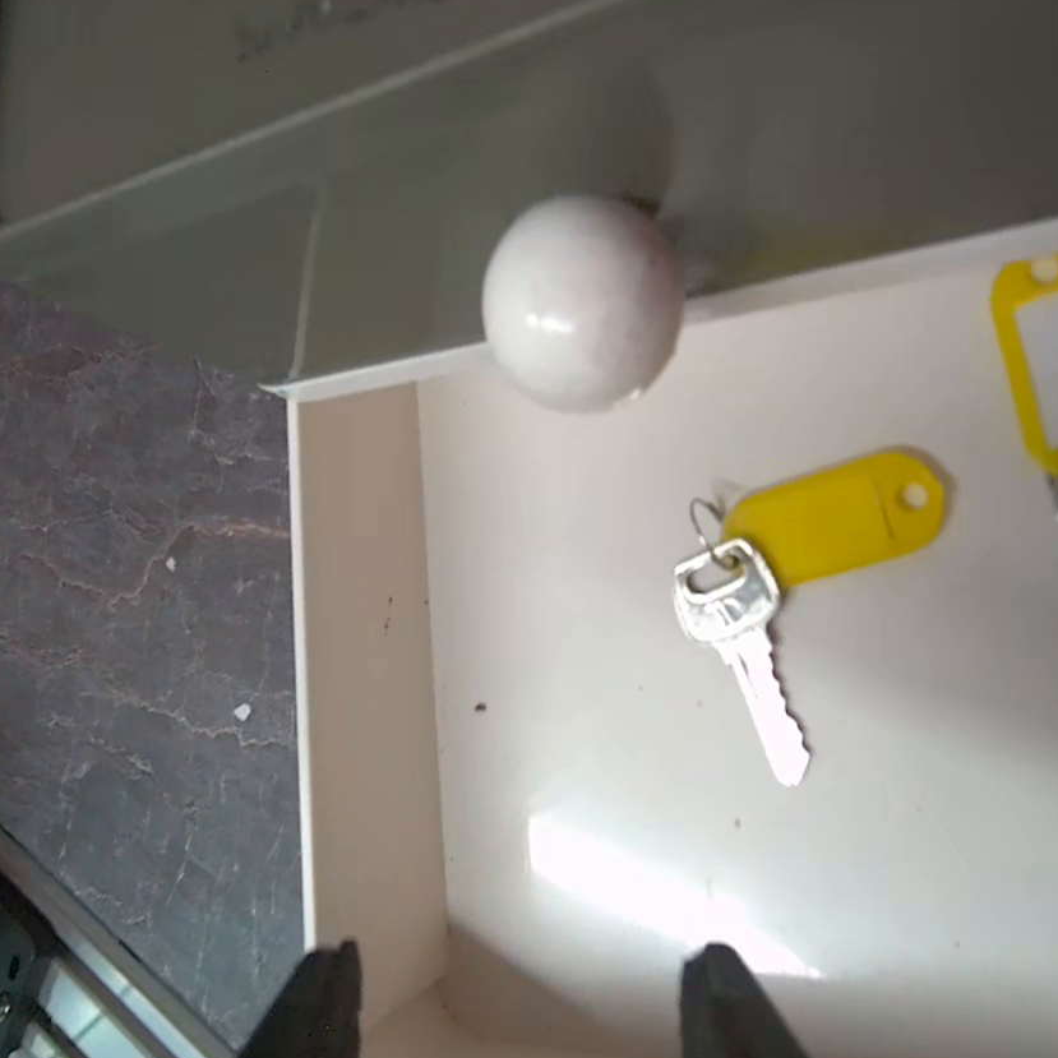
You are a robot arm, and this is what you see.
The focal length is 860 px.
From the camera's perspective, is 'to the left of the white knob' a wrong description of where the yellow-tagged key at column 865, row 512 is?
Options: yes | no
yes
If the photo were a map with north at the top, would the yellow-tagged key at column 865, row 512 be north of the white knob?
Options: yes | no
no
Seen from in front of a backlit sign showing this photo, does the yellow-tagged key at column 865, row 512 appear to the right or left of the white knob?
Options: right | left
right
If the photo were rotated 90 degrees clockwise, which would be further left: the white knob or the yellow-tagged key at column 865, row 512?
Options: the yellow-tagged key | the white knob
the yellow-tagged key
